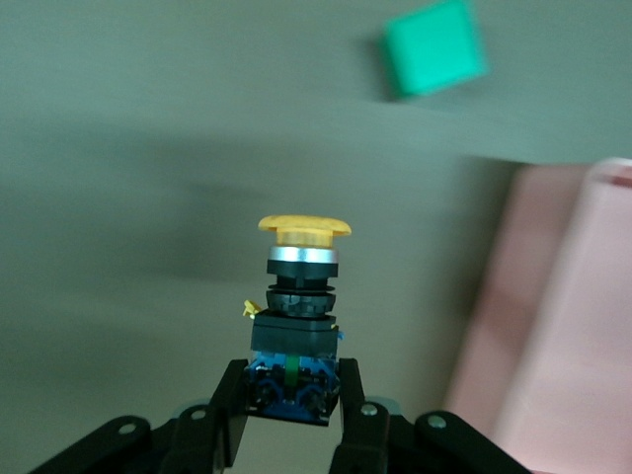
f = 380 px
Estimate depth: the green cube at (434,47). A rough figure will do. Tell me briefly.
The z-distance from the camera to the green cube at (434,47) is 25 cm.
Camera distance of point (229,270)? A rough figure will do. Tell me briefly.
Point (229,270) sits 34 cm from the camera.
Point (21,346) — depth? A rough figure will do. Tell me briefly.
The range from the camera to point (21,346) is 36 cm.
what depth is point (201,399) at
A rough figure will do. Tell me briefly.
Point (201,399) lies at roughly 38 cm from the camera.
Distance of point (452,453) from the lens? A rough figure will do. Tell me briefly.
The estimated depth of point (452,453) from the camera is 9 cm.
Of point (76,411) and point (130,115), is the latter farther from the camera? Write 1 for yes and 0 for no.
0
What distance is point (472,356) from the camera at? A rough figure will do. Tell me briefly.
Point (472,356) has a depth from the camera of 34 cm.
